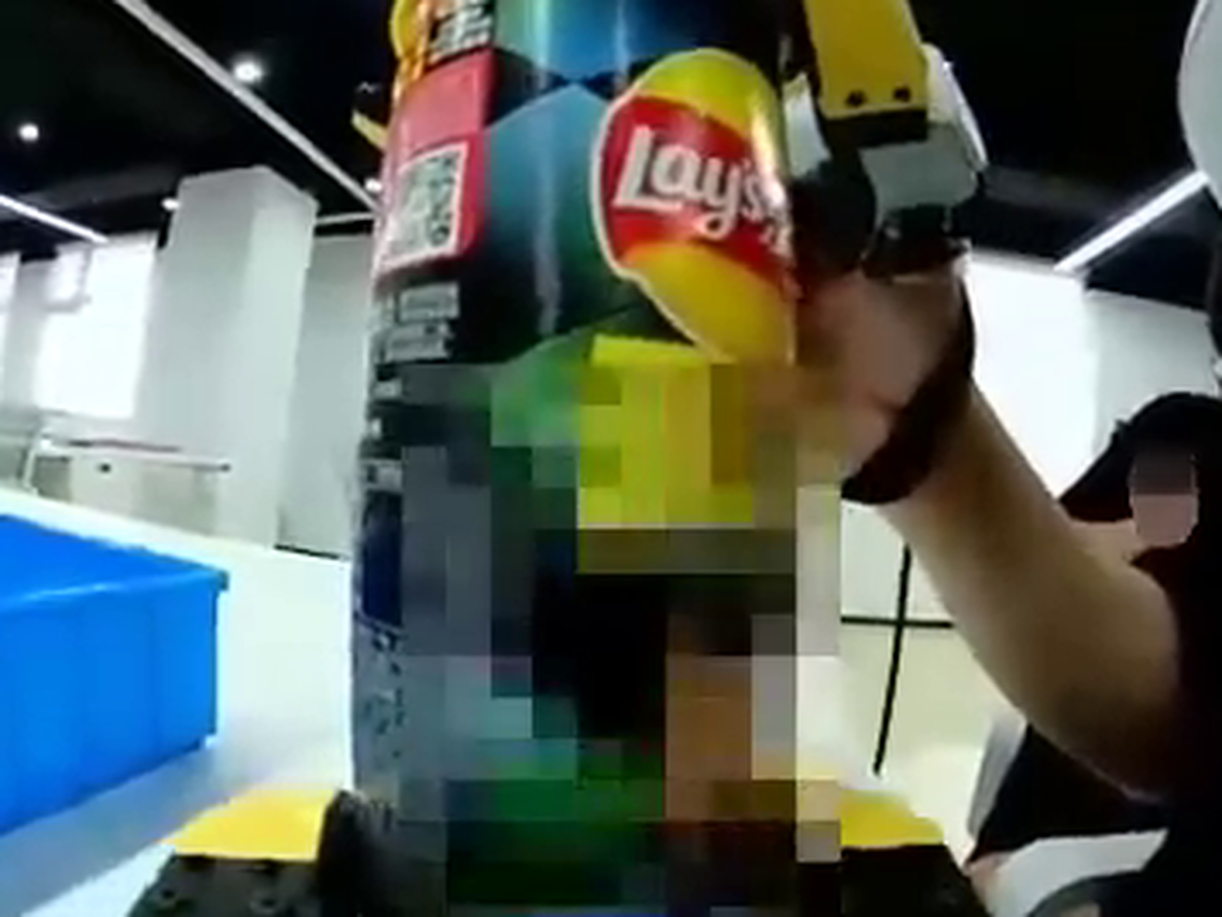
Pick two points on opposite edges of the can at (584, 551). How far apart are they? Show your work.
Actual size: about 5.3 cm
Opposite edges: (358, 551), (794, 551)
Apparent size = 794 - 358 = 436 px
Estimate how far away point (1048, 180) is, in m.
3.199
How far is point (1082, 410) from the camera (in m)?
3.762
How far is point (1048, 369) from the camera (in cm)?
382.5
